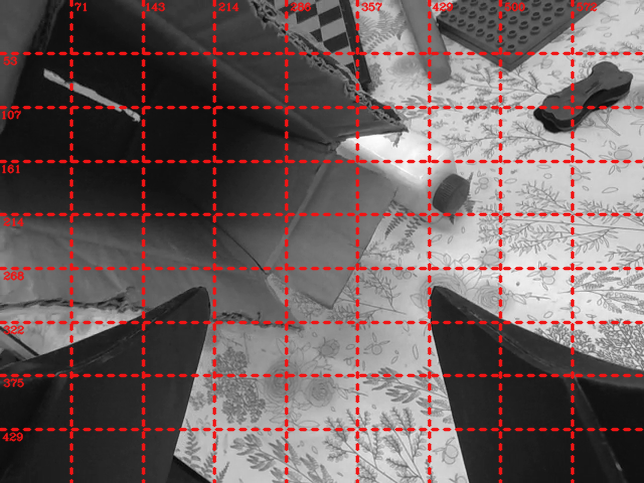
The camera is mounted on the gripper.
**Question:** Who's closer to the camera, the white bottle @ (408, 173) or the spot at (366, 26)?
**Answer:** It's the white bottle @ (408, 173).

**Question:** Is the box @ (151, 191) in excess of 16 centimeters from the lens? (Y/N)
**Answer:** Y

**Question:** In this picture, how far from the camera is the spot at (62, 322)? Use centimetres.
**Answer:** About 54.9 centimeters from the camera.

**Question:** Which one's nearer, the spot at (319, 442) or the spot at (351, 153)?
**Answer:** The closer one is the spot at (319, 442).

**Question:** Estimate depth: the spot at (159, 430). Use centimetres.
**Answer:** It's about 10.5 centimeters away.

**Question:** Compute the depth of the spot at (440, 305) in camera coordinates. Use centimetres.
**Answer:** Estimated at 13.6 centimeters.

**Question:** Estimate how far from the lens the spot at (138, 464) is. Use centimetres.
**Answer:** Maybe 9.3 centimeters.

